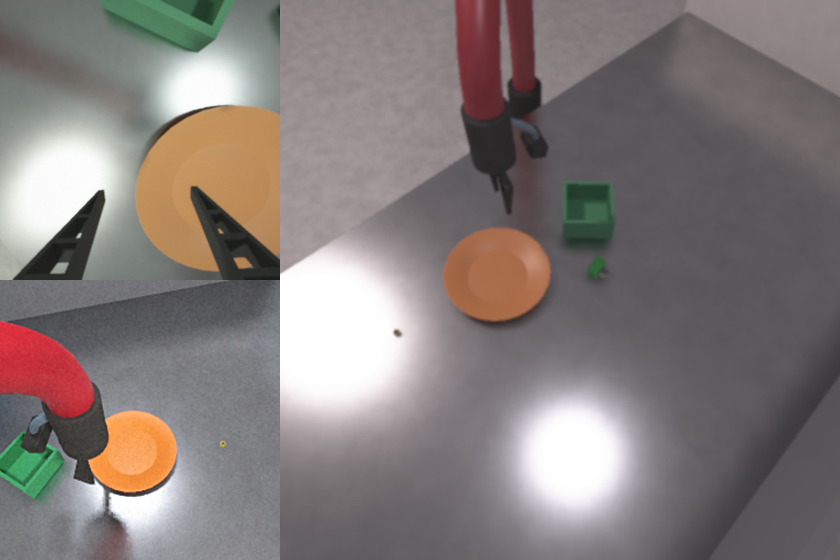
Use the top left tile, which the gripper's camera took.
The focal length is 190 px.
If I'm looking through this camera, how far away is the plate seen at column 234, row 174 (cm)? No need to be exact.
approximately 23 cm

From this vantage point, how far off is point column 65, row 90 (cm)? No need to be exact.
approximately 22 cm

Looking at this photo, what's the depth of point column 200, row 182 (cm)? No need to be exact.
approximately 23 cm

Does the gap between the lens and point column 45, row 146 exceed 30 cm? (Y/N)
N

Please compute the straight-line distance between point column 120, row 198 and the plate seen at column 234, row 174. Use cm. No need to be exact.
approximately 15 cm

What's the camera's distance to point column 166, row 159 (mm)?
approximately 220 mm

